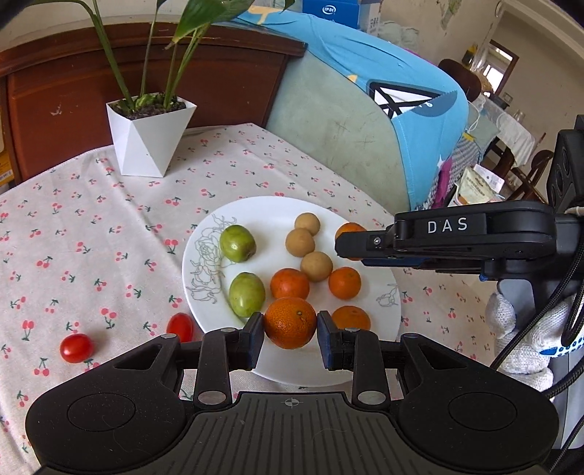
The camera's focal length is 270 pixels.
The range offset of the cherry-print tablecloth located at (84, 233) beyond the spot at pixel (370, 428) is 15.5 centimetres.
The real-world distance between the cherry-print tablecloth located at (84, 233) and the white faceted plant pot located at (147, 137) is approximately 11.8 centimetres.
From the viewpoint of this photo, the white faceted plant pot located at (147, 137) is 23.8 centimetres away.
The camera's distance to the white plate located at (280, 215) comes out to 29.4 centimetres.
